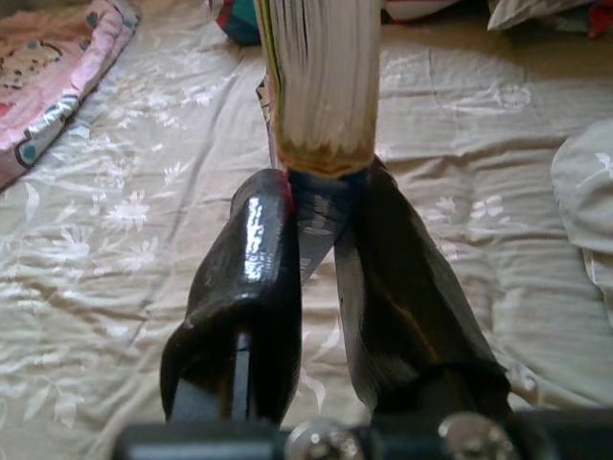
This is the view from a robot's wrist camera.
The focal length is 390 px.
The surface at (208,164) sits 25.5 inches from the camera.
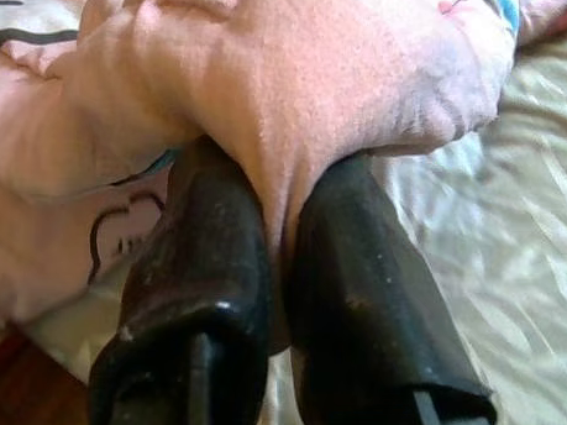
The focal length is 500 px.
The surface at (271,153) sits 2.4 inches from the camera.
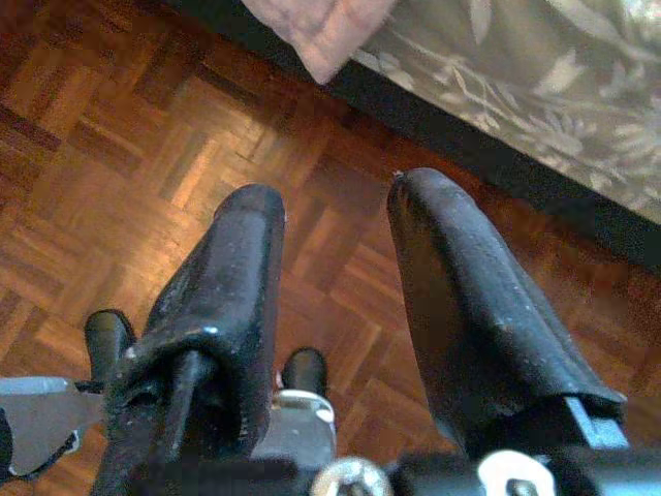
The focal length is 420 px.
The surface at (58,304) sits 25.9 inches from the camera.
